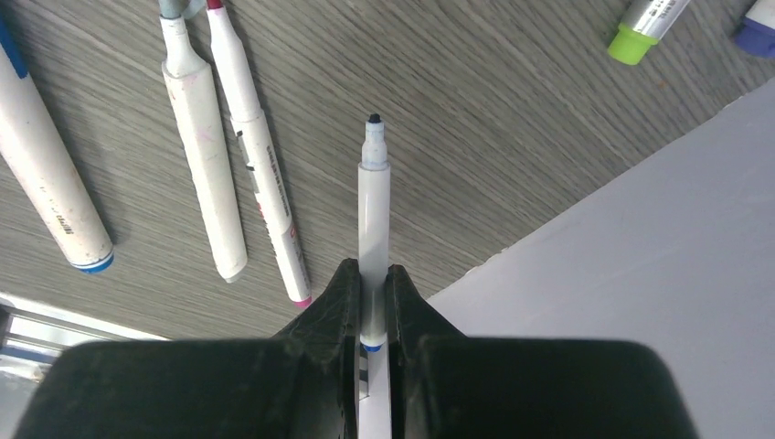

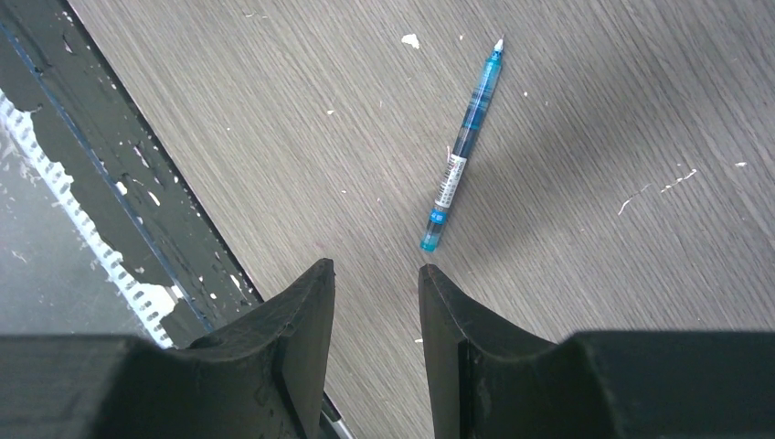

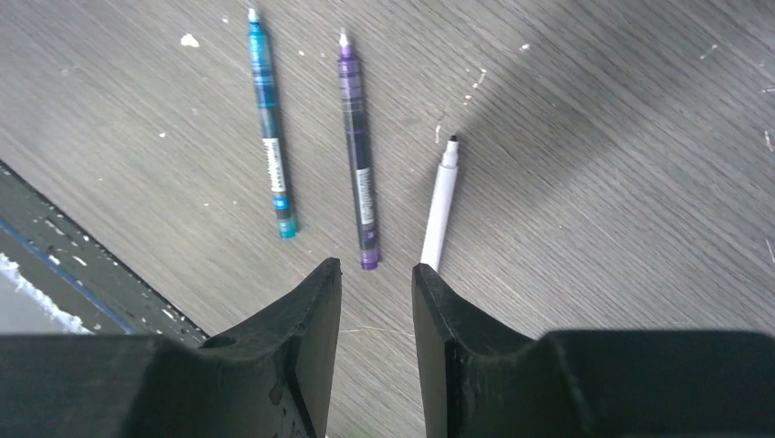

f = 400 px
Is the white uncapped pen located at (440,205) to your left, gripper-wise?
nope
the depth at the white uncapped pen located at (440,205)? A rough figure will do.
about 19cm
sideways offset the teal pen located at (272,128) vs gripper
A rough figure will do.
left by 5cm
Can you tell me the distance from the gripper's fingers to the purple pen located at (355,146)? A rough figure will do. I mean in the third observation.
about 7cm
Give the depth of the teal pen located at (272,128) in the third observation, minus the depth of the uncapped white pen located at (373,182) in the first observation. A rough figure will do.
10cm
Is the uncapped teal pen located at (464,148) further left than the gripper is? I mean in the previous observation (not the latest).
nope
